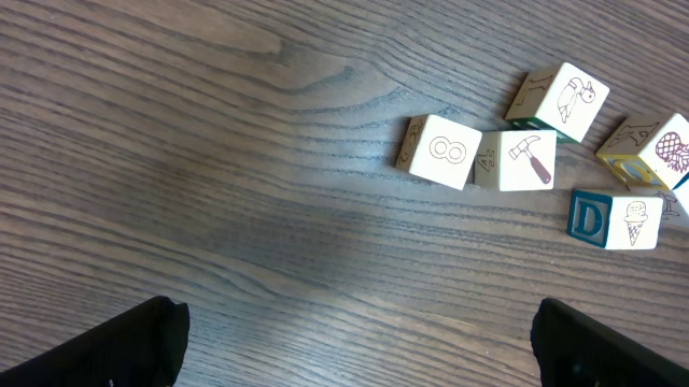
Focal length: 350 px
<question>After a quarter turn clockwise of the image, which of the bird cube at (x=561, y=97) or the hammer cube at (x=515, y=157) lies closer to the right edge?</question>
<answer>the bird cube</answer>
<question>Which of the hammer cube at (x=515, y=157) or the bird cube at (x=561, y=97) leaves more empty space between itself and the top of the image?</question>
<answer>the hammer cube</answer>
